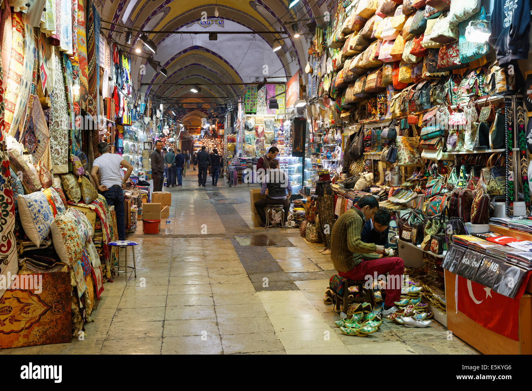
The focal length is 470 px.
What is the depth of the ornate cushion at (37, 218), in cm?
328.7
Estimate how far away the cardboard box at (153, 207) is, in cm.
777.3
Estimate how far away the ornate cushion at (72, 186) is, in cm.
482.0
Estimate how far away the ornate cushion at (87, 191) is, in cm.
514.5
